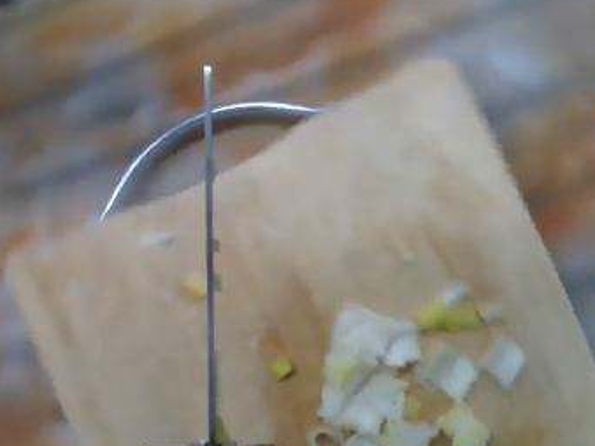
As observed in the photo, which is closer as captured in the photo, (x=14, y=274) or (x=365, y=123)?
(x=365, y=123)

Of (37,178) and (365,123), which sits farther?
(37,178)

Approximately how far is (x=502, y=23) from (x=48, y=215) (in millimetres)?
233

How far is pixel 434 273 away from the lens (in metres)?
0.360

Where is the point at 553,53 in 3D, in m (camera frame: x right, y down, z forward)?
(0.112, -0.075, 0.365)

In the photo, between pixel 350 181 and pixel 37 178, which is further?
pixel 37 178

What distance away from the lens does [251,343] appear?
37.0 cm

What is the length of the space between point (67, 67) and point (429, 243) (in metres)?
0.192

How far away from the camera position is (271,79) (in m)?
0.375

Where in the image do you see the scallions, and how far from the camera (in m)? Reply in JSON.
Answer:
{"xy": [397, 392], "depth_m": 0.365}

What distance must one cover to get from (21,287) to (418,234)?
19.1 centimetres

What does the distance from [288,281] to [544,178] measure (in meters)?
0.124

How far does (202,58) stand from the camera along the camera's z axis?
377 millimetres

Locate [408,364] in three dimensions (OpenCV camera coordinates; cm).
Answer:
(5.0, 6.4, 36.4)

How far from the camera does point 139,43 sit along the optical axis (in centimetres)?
37.9

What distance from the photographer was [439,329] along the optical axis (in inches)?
14.26

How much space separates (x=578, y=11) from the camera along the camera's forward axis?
1.191 feet

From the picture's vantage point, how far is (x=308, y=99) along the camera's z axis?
0.373 m

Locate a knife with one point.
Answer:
(207,266)
